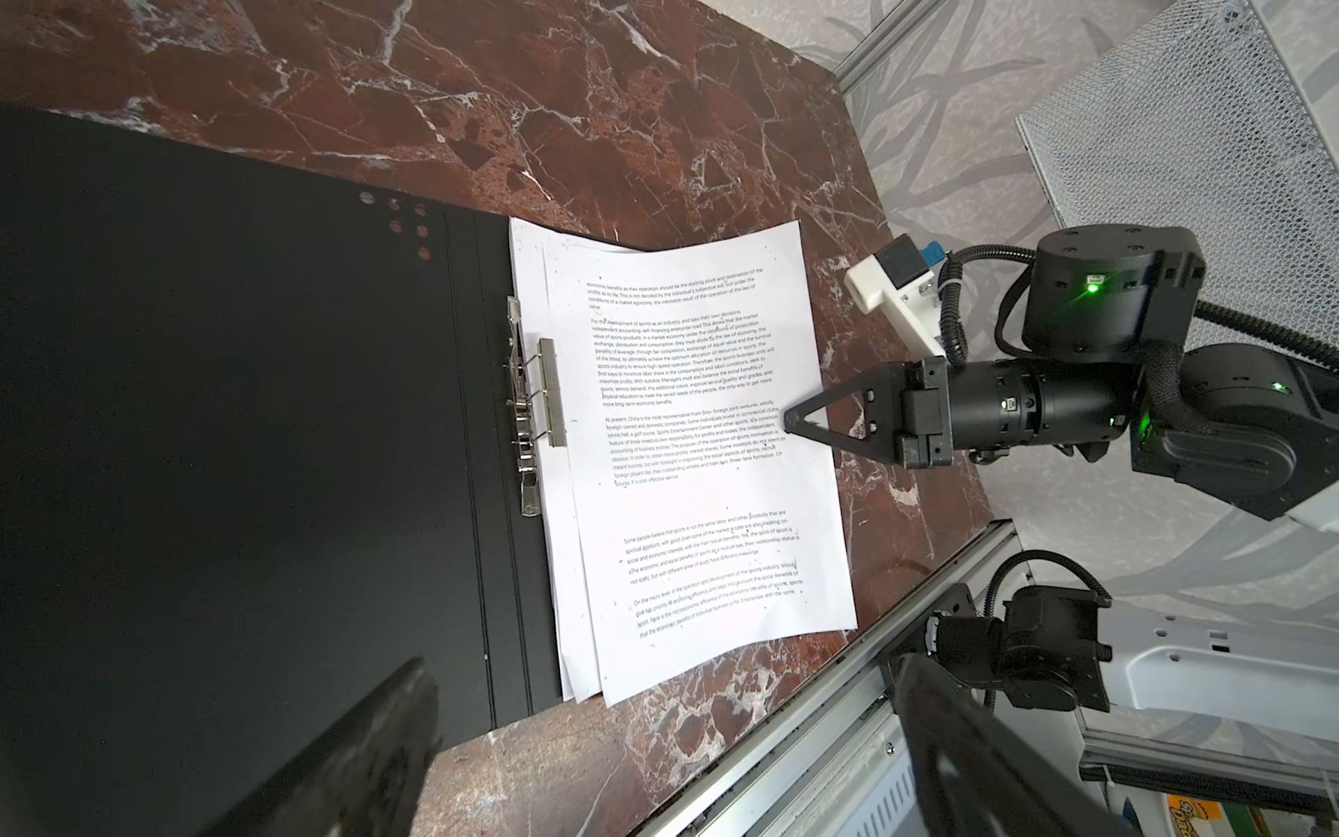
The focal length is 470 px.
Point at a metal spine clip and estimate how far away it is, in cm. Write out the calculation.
Location: (523, 399)
Opposite edges: (510, 407), (561, 401)
Span in the image = sqrt((561 - 510)**2 + (407 - 401)**2) = 51 px
Real span ~ 3.4 cm
Distance = focal length * real span / span in the image = 470 * 3.4 / 51 = 31.3 cm
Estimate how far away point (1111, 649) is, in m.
0.368
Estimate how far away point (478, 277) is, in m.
0.317
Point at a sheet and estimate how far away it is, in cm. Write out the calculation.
Location: (708, 515)
Opposite edges: (669, 251), (727, 650)
Span in the image = sqrt((727 - 669)**2 + (650 - 251)**2) = 403 px
Real span ~ 31.2 cm
Distance = focal length * real span / span in the image = 470 * 31.2 / 403 = 36.4 cm
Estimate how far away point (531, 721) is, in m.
0.268
